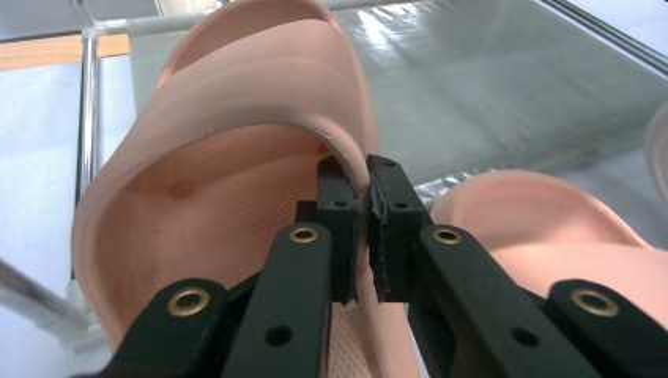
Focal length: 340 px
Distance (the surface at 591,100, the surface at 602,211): 16.2cm
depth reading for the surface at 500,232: 16.7cm
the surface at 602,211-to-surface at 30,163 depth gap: 3.8cm
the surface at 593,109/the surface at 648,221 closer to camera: the surface at 648,221
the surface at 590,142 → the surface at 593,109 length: 4.6cm
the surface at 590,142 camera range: 24.1cm
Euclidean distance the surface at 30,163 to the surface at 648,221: 37.2cm
